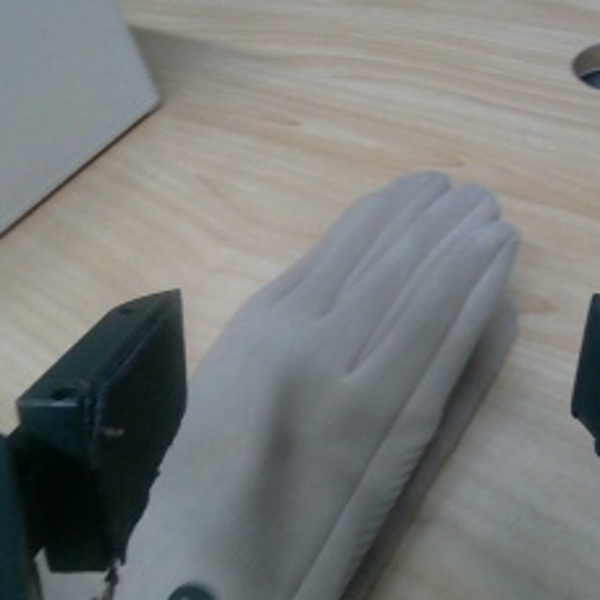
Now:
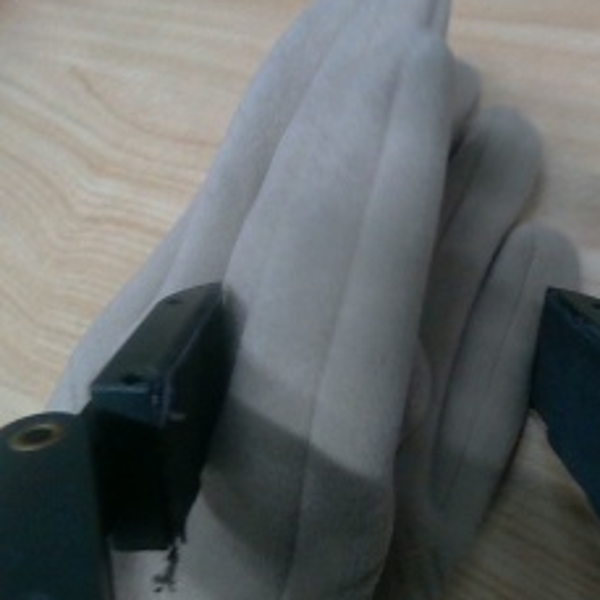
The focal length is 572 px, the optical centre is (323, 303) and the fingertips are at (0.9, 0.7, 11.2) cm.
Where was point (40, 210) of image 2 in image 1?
[179, 260]
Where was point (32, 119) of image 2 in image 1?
[171, 203]
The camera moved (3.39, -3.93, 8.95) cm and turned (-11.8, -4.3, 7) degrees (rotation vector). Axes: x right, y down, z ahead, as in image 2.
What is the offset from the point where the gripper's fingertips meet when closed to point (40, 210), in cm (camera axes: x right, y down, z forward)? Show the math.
In image 1: (179, 260)
Lens distortion: small
Corrected for the turn = (179, 260) rotated by (11.8, 4.3, -7) degrees = (208, 156)
Disparity in x = 208 − 40 = 168 px
Pixels from centre = 208 − 323 = -115 px
Depth = (focal length × move right − pixels from centre × move ahead) / disparity = (572 × 3.39 − (-115) × 8.95) / 168 = (1939.08 − (-1029.25)) / 168 = 2968.33 / 168 = 17.7 cm
Right of the camera = (x − centre x) × depth / focal length = (40 − 323) × 17.7 / 572 = -8.8 cm
Down from the camera = (y − centre y) × depth / focal length = (210 − 303) × 17.7 / 572 = -2.9 cm
From the fingertips = (right, down, depth) − fingertips = (-8.8, -2.9, 17.7) − (0.9, 0.7, 11.2) = (-9.7, -3.6, 6.5) cm
Would the fingertips close on that exact spot? no
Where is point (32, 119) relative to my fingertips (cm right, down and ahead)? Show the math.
In image 1: (171, 203)
Lens distortion: small
Corrected for the turn = (171, 203) rotated by (11.8, 4.3, -7) degrees = (190, 97)
Disparity in x = 190 − 32 = 158 px
Pixels from centre = 190 − 323 = -133 px
Depth = (focal length × move right − pixels from centre × move ahead) / disparity = (572 × 3.39 − (-133) × 8.95) / 158 = (1939.08 − (-1190.35)) / 158 = 3129.43 / 158 = 19.8 cm
Right of the camera = (x − centre x) × depth / focal length = (32 − 323) × 19.8 / 572 = -10.1 cm
Down from the camera = (y − centre y) × depth / focal length = (119 − 303) × 19.8 / 572 = -6.4 cm
From the fingertips = (right, down, depth) − fingertips = (-10.1, -6.4, 19.8) − (0.9, 0.7, 11.2) = (-11.0, -7.1, 8.6) cm
Would the fingertips close on that exact spot? no
